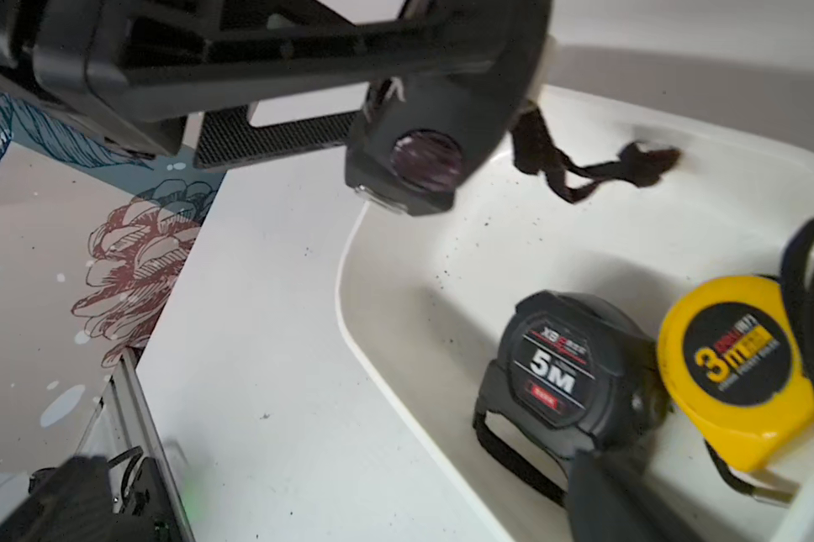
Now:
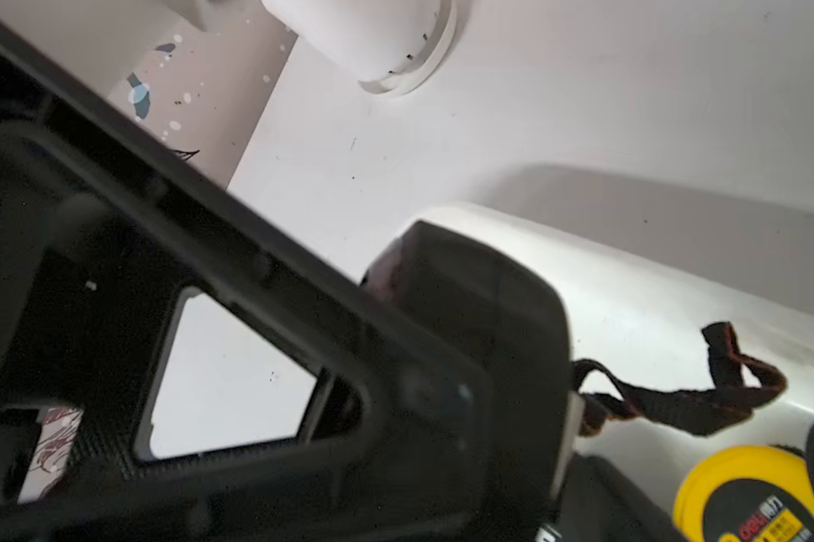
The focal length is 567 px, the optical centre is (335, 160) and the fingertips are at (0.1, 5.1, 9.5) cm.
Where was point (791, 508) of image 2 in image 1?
[763, 324]
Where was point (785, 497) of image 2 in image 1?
[759, 315]
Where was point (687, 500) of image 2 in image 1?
[671, 324]
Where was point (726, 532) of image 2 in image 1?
[703, 346]
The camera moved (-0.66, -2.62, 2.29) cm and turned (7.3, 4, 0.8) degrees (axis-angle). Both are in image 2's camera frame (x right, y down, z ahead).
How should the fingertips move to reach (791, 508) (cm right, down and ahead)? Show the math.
Same point in image 1: (763, 324)
Lens distortion: small, but non-square pixels can throw off triangulation
Depth by eye ≈ 18.4 cm
Right of the camera ≈ 14.8 cm
Down from the camera ≈ 10.6 cm
From the fingertips = (right, down, depth) - fingertips = (14.8, 10.6, 18.4) - (0.1, 5.1, 9.5) = (14.7, 5.5, 8.9) cm
Between the fingers? no
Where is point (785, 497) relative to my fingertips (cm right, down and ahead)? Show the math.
Same point in image 1: (759, 315)
Lens distortion: small, but non-square pixels can throw off triangulation
Depth by eye ≈ 18.7 cm
Right of the camera ≈ 14.9 cm
Down from the camera ≈ 10.4 cm
From the fingertips = (right, down, depth) - fingertips = (14.9, 10.4, 18.7) - (0.1, 5.1, 9.5) = (14.8, 5.3, 9.2) cm
Between the fingers? no
